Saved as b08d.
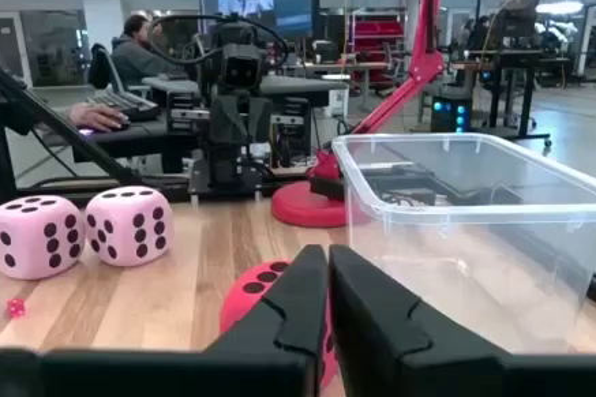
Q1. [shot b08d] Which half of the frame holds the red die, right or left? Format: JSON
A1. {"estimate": "left"}

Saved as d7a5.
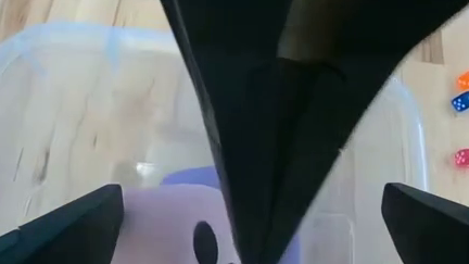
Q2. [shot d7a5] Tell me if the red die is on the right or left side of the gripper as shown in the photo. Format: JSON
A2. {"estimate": "right"}

